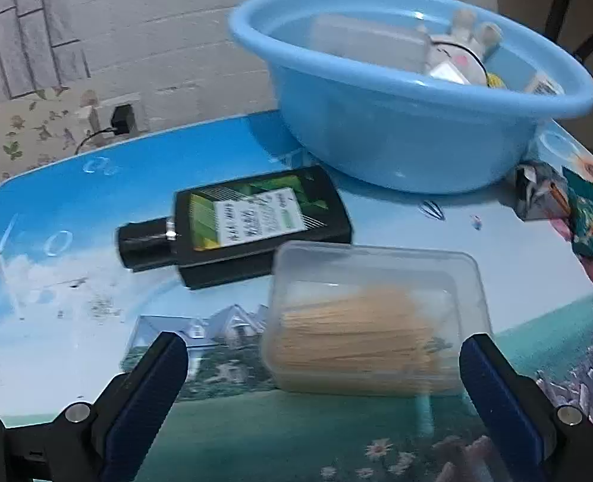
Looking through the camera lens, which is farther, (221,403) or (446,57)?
(446,57)

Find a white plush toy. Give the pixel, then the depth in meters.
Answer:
(462, 52), 0.247 meters

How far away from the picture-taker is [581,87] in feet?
0.51

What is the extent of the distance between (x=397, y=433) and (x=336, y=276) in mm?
72

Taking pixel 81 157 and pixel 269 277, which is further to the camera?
pixel 81 157

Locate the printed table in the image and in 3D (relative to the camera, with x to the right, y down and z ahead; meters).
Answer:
(40, 288), at (-0.156, 0.029, 0.181)

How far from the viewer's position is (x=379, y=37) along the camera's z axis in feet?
0.51

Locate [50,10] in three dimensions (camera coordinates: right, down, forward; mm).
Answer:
(-504, -453, 496)

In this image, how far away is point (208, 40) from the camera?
2.130 ft

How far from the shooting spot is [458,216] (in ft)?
0.70

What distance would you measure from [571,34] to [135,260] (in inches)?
46.19

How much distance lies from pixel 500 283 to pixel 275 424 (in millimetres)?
138

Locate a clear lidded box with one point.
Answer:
(367, 36)

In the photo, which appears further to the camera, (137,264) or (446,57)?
(446,57)

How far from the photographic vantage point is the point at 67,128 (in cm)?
71.4

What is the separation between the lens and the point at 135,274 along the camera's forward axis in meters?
0.19

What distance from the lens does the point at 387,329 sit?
5.56 inches

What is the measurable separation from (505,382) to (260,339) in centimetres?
11.0

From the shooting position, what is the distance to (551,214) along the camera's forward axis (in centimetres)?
20.6

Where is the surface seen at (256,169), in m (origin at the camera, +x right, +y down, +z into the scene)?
(-0.028, -0.049, 0.245)
